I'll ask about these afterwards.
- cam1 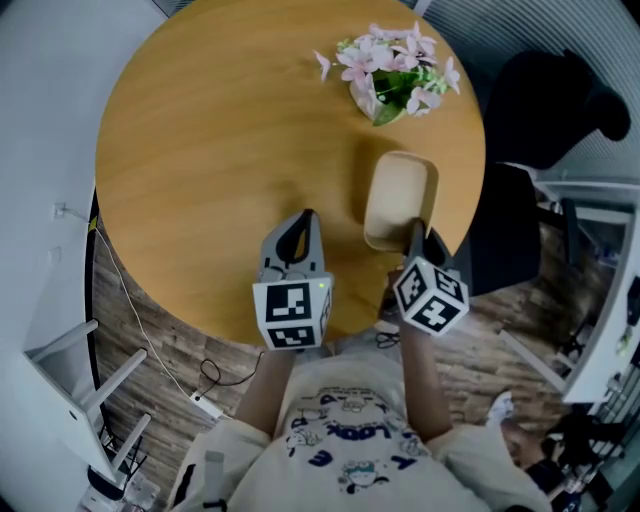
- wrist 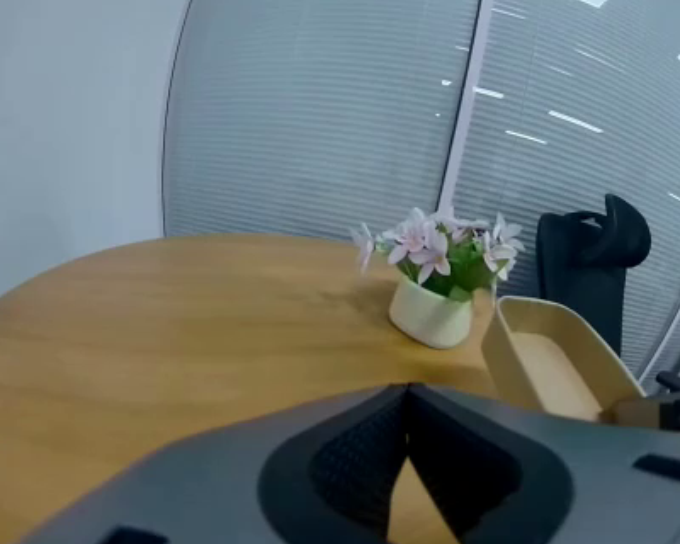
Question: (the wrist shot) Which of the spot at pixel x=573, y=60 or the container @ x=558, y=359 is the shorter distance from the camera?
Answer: container @ x=558, y=359

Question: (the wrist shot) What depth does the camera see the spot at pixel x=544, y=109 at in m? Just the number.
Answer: 0.474

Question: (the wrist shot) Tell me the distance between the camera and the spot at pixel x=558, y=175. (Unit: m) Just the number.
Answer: 0.520

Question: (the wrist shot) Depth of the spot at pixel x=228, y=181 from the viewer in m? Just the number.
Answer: 0.832

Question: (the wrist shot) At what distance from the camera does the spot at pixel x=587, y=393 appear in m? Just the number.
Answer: 0.149

